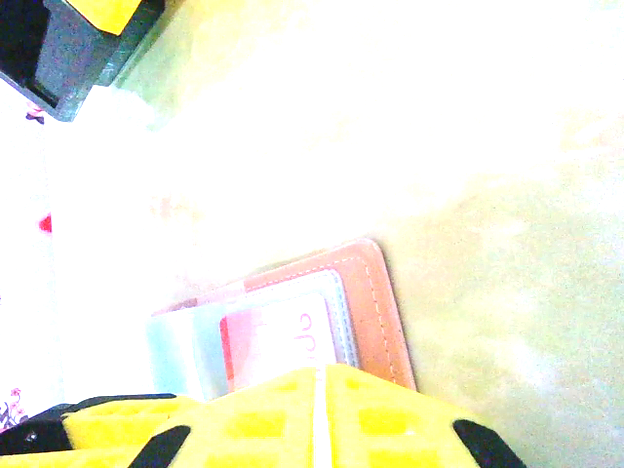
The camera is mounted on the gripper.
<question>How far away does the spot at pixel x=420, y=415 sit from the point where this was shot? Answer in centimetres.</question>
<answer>7 centimeters</answer>
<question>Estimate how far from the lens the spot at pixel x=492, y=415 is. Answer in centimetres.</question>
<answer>7 centimeters</answer>
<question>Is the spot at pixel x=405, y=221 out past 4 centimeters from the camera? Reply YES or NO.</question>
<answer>YES</answer>
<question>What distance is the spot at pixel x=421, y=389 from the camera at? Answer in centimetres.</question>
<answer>9 centimeters</answer>
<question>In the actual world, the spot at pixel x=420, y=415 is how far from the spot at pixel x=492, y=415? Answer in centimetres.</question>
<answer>2 centimeters</answer>
